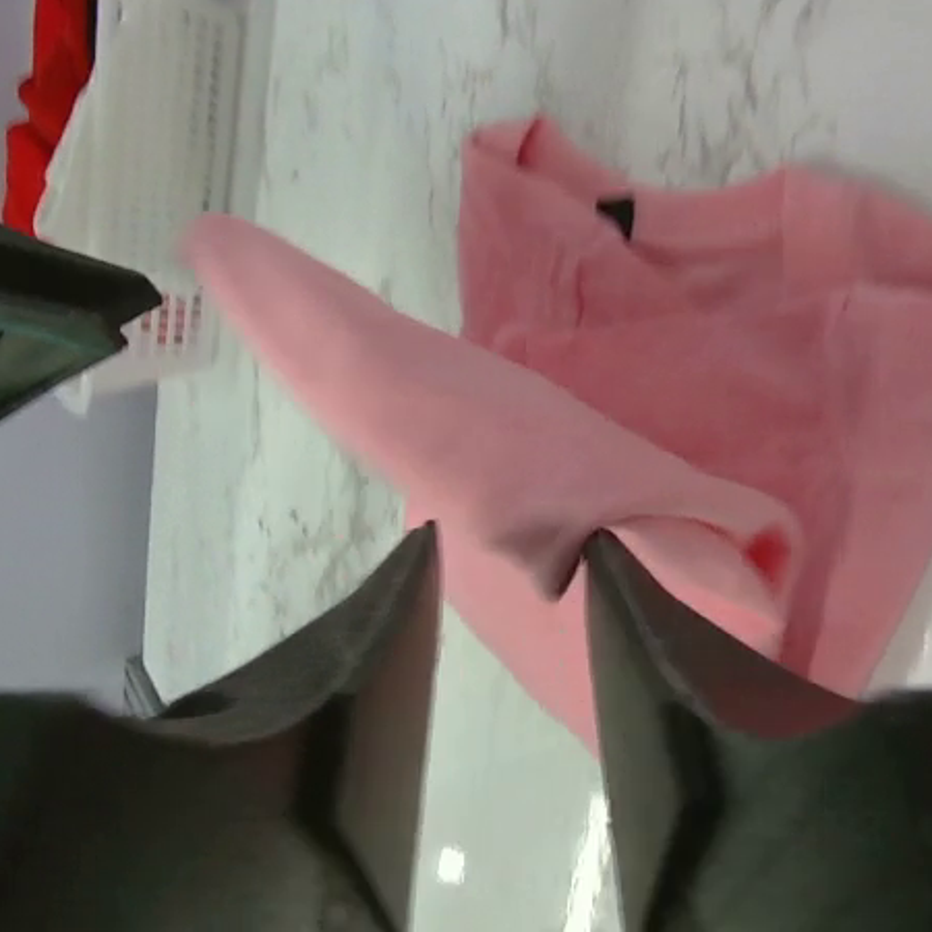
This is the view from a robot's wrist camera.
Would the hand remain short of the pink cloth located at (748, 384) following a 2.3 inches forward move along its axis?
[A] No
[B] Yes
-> B
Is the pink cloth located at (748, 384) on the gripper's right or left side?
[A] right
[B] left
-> A
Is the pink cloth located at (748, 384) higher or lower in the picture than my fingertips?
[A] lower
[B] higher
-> B
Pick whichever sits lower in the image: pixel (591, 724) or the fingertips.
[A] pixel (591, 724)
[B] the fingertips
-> A
